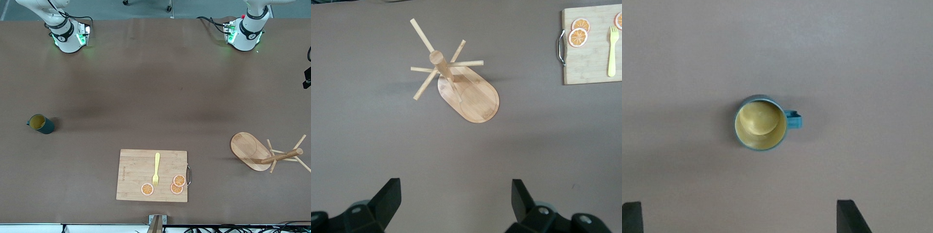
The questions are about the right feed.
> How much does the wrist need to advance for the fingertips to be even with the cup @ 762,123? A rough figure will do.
17 inches from the fingertips.
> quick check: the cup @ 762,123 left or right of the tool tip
Pretty sure it's right.
